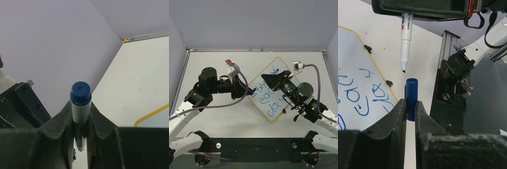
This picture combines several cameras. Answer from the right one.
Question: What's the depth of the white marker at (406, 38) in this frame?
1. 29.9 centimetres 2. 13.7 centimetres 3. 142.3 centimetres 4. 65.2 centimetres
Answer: 2

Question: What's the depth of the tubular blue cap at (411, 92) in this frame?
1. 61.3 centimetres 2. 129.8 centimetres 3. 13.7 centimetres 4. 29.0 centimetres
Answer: 3

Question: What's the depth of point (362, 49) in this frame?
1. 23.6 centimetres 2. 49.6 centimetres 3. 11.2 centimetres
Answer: 2

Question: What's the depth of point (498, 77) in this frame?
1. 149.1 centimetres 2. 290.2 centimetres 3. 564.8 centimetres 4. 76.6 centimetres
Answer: 4

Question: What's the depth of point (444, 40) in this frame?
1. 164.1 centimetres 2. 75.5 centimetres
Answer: 2

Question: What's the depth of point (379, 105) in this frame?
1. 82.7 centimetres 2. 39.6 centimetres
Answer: 2

